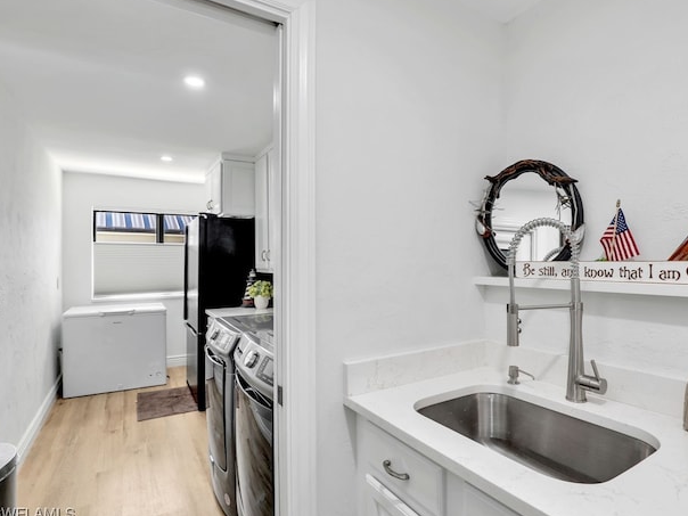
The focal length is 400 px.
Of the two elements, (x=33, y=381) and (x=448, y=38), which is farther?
(x=33, y=381)

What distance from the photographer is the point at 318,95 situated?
1211 millimetres

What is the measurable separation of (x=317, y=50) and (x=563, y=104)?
91 centimetres

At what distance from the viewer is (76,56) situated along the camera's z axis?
6.62 ft

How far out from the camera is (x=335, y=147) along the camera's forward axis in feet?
4.08

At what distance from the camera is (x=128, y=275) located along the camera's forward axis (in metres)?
4.94

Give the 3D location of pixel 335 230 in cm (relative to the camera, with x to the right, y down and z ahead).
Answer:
(-3, -8, 124)

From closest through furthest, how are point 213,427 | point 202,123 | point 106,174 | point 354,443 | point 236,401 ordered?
point 354,443
point 236,401
point 213,427
point 202,123
point 106,174

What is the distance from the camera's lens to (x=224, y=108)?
268 centimetres

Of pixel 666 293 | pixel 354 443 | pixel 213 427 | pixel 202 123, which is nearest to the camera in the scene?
pixel 666 293

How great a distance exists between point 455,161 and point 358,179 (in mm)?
446

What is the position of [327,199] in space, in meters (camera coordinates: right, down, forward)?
(-0.05, -0.18, 1.23)

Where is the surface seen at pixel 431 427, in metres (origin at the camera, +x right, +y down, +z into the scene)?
(0.22, 0.43, 1.03)

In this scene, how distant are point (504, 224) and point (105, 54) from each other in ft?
6.64

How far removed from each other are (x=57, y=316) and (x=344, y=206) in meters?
4.19

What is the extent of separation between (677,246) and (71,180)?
5.32m

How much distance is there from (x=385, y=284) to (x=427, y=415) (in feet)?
1.41

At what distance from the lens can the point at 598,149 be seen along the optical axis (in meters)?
1.34

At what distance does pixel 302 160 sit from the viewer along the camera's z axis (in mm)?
1173

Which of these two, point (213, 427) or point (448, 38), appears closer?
point (448, 38)

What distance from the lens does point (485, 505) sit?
83 cm

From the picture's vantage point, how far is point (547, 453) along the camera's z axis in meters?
1.23
